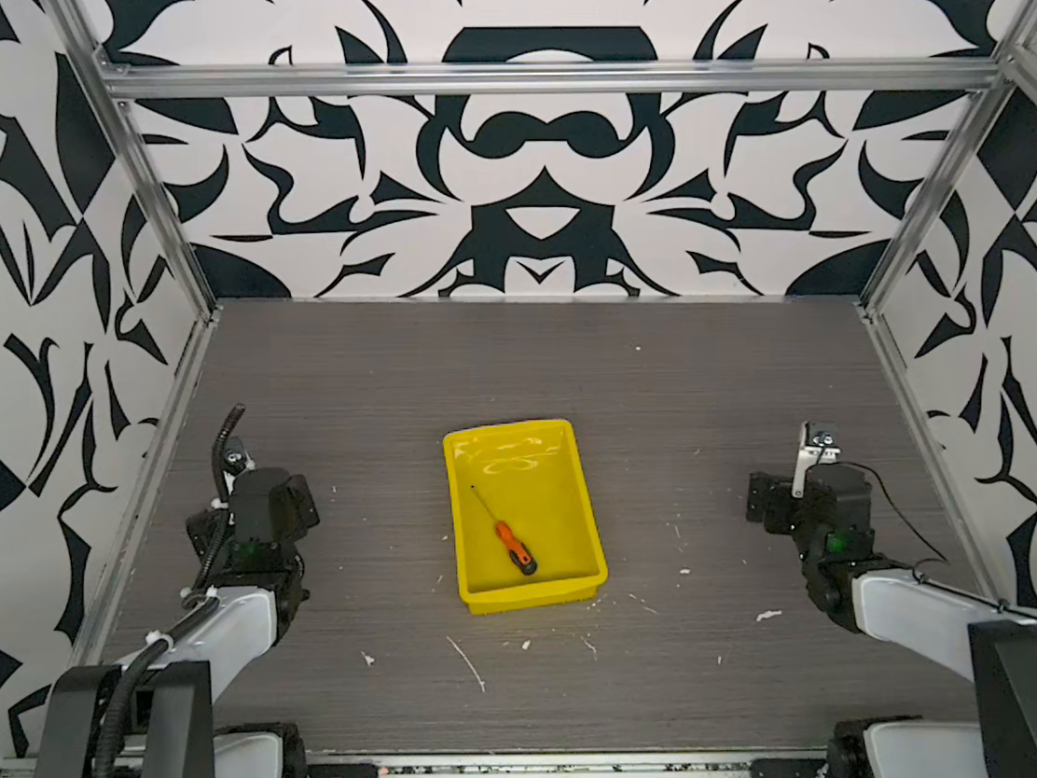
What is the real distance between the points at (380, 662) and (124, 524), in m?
0.458
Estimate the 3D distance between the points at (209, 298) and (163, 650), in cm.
89.1
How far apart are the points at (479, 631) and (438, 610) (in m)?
0.059
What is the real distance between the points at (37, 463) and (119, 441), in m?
0.174
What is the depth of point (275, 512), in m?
0.713
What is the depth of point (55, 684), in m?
0.448
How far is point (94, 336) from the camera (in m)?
0.974
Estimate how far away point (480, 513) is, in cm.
97.8
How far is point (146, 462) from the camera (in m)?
1.094
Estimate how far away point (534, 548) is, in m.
0.931
